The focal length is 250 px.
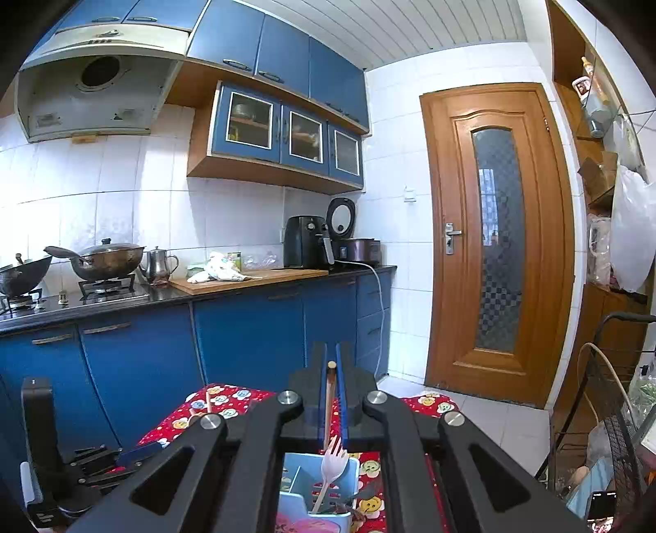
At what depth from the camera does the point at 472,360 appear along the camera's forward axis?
4.179 ft

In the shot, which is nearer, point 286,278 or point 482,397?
point 286,278

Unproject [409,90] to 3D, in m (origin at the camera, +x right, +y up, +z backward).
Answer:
(0.559, 1.338, -1.285)

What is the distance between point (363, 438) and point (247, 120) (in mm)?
1259

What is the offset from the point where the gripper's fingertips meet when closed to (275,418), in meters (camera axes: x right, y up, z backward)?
(-0.017, -0.002, 0.064)

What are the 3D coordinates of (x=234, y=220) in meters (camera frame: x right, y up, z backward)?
(-0.520, 0.356, -1.289)

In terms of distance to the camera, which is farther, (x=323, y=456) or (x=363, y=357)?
(x=363, y=357)

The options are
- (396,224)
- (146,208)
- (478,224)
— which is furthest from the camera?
(396,224)

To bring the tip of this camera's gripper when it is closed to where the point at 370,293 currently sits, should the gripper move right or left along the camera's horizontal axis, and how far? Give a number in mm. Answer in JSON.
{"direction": "right", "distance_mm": 236}

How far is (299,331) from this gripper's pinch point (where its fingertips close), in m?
0.932

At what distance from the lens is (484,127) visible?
3.392 ft

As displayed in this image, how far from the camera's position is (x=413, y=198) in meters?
1.439

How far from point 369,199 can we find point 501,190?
0.878 m

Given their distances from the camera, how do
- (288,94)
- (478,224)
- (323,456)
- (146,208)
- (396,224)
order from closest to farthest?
(323,456)
(146,208)
(288,94)
(478,224)
(396,224)

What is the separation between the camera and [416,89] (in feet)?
4.110

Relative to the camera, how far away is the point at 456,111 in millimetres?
1114

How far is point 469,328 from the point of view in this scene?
1282mm

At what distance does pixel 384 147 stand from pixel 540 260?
121.4 centimetres

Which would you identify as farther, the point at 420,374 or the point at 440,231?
the point at 420,374

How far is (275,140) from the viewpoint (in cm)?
107.0

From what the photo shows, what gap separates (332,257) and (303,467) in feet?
3.645

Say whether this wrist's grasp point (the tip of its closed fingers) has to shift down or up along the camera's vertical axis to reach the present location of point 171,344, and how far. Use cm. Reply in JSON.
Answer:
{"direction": "down", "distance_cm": 14.4}

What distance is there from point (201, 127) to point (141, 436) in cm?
128.6

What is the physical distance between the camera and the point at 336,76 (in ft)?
4.030

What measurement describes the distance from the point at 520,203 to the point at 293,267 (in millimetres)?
1290

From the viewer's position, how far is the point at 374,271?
1382 mm

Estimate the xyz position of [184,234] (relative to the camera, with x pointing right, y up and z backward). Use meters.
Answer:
(-0.714, 0.251, -1.082)
